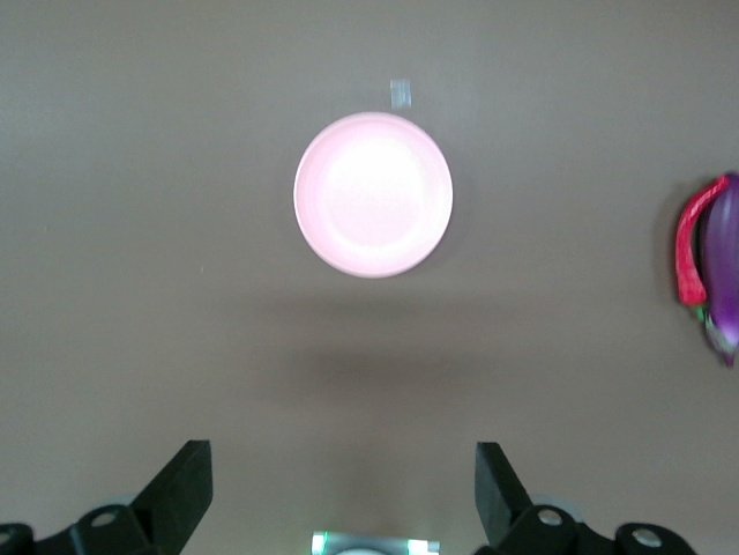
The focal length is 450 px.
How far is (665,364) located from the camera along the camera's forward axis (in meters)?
0.603

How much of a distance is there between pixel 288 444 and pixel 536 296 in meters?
0.413

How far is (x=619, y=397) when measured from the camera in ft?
2.019

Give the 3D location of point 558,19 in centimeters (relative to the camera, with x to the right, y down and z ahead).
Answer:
(22.1, -31.5, 53.0)

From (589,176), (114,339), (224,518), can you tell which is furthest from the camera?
(224,518)

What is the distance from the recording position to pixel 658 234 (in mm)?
570

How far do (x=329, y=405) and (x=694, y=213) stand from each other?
537 millimetres

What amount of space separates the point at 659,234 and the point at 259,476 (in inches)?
25.83

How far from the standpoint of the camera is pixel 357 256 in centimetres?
58.9

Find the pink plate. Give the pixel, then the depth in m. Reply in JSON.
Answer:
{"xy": [373, 194], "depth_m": 0.577}

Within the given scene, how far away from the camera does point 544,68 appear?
541 millimetres

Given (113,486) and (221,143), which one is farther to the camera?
(113,486)

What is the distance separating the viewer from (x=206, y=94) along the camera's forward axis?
0.571 meters

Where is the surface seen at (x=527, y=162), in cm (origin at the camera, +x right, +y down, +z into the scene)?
(19.4, -15.2, 56.3)

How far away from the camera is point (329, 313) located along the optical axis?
61.7 centimetres

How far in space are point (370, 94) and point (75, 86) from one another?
1.265ft

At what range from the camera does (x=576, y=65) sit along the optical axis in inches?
21.17

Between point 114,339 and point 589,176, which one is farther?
point 114,339
